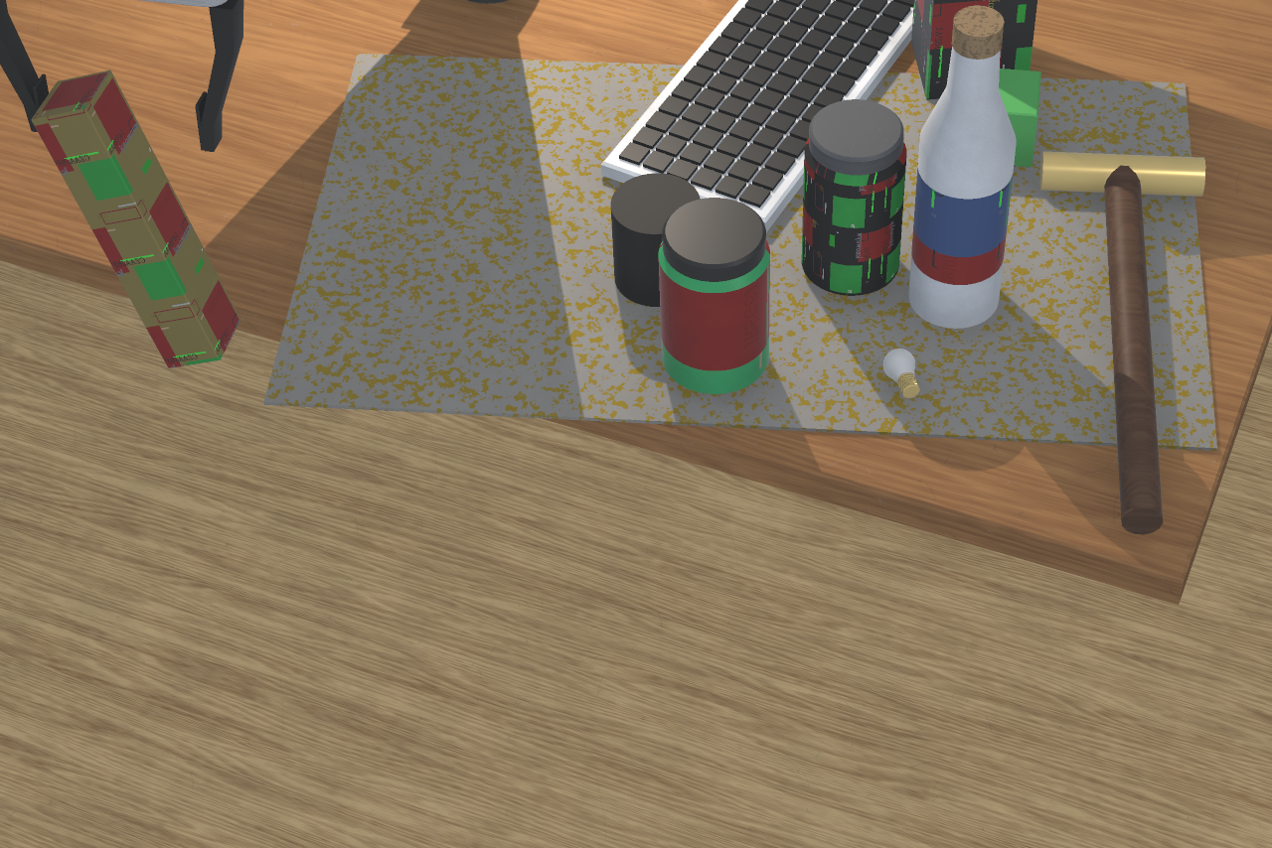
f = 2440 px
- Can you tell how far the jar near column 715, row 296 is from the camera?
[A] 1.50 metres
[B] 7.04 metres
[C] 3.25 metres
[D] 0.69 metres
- [A] 1.50 metres
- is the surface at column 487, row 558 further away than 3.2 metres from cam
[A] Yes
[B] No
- [B] No
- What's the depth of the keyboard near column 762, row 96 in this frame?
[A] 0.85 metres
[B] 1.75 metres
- [B] 1.75 metres
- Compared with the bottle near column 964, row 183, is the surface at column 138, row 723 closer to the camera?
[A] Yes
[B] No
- [B] No
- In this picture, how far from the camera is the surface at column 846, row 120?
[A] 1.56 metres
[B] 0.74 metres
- [A] 1.56 metres
